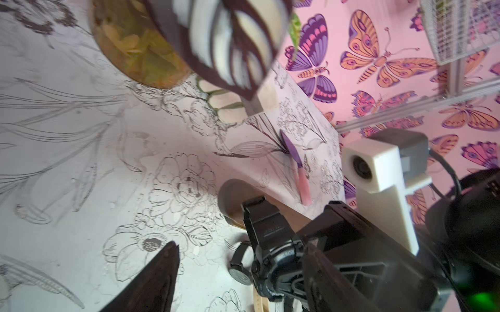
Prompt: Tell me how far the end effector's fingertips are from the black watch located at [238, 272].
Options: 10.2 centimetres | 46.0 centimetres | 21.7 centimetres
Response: 21.7 centimetres

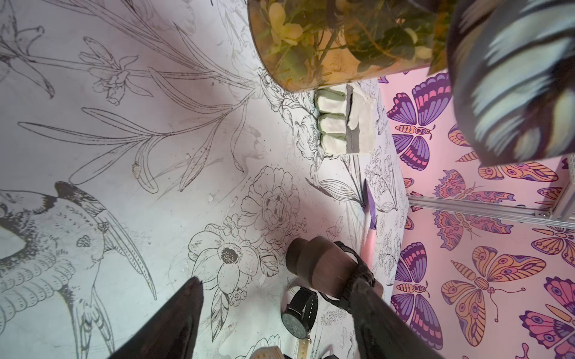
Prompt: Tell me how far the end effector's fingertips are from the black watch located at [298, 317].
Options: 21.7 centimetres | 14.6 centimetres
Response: 21.7 centimetres

